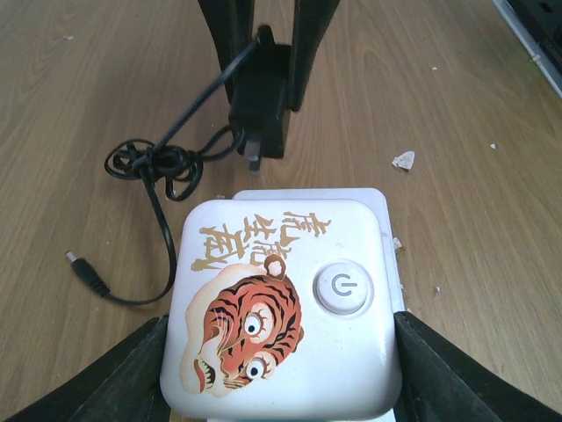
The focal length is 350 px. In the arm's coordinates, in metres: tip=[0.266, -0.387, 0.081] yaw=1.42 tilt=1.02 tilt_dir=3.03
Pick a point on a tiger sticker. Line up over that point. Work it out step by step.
Tiger sticker: pixel (242, 316)
Spot straight below the gripper: (282, 338)
Error right in the image ≈ -0.008 m
Error up in the image ≈ 0.002 m
Image right, in the arm's axes = (cos(yaw), sin(yaw)) = (cos(1.42), sin(1.42)) = (0.150, 0.989)
Image up, in the arm's axes = (-sin(yaw), cos(yaw)) = (-0.989, 0.150)
Move = error right * image right + error up * image up = -0.008 * (0.150, 0.989) + 0.002 * (-0.989, 0.150) = (-0.003, -0.008) m
New position = tip + move = (0.266, -0.387) + (-0.003, -0.008) = (0.263, -0.395) m
Length of the move = sqrt((-0.003)^2 + (-0.008)^2) = 0.009 m
Already lined up (within 0.02 m)? 0.009 < 0.02, so yes
